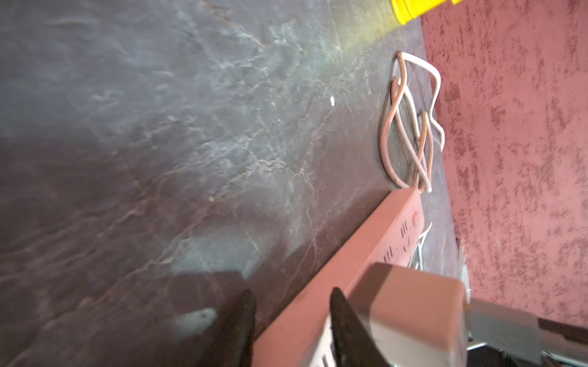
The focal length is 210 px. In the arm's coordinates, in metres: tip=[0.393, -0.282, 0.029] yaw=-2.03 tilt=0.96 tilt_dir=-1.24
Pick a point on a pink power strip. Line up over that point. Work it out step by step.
Pink power strip: pixel (292, 342)
Spot straight below the gripper: (269, 289)
Error right in the picture ≈ -0.001 m
Error up in the picture ≈ -0.015 m
Picture right, in the arm's axes = (cos(yaw), sin(yaw)) = (cos(-2.03), sin(-2.03)) = (-0.443, -0.896)
Picture up, in the arm's axes = (-sin(yaw), cos(yaw)) = (0.896, -0.443)
Move = error right × picture right + error up × picture up = -0.001 × (-0.443, -0.896) + (-0.015) × (0.896, -0.443) = (-0.013, 0.008) m
Target = tip + move = (0.393, -0.282) + (-0.013, 0.008) = (0.380, -0.274) m
Distance to move = √((-0.013)² + 0.008²) = 0.015 m
Lined up to begin with (within 0.02 m)? 0.015 < 0.02, so yes
